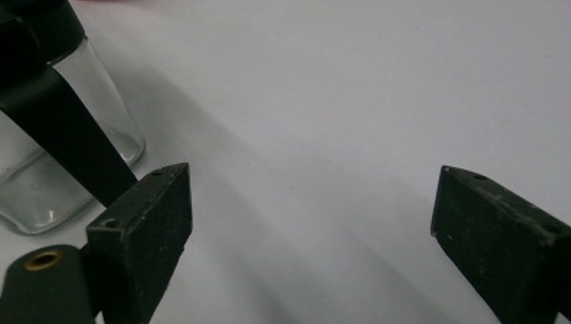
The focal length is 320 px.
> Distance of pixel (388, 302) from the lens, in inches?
The depth is 4.5 inches.
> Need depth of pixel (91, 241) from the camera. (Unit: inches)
About 2.4 inches from the camera.
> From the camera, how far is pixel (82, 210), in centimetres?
Approximately 15.3 centimetres.
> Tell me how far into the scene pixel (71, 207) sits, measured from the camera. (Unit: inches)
I'd say 5.7 inches.
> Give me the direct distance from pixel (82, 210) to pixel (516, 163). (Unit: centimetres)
approx 20.8 centimetres
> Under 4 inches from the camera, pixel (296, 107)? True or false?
false
